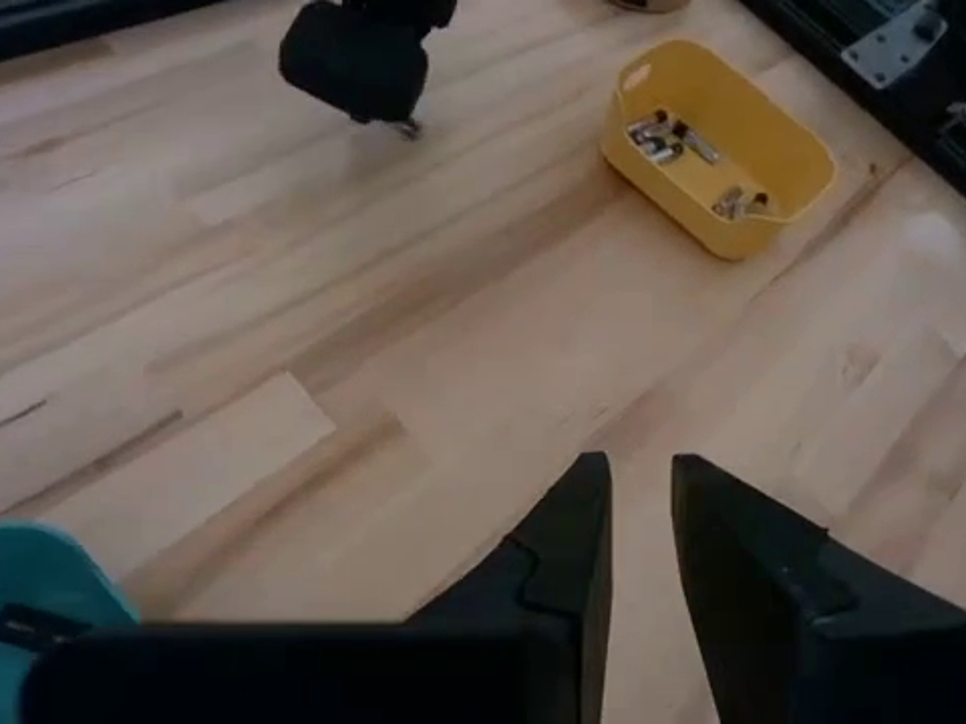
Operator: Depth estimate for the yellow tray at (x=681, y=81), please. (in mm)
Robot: About 481 mm from the camera.
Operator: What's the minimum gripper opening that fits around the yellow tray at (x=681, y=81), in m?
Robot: I'd estimate 0.163 m.
